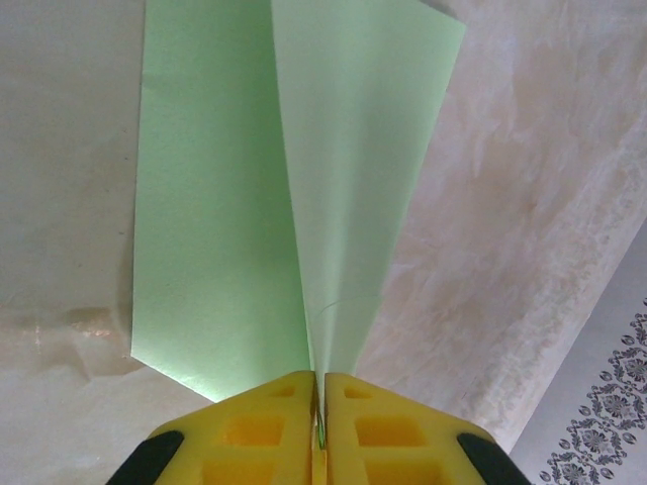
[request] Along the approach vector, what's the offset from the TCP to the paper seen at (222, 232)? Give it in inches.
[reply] Around 1.0 inches forward.
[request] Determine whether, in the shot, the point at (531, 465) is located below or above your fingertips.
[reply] In the shot, the point at (531, 465) is below the fingertips.
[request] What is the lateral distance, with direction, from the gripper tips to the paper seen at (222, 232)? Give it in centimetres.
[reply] For the paper seen at (222, 232): 2.6 centimetres left.
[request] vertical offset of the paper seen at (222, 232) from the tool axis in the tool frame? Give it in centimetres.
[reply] It's 2.9 centimetres up.
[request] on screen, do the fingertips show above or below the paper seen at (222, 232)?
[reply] The fingertips appear below the paper seen at (222, 232) in the image.
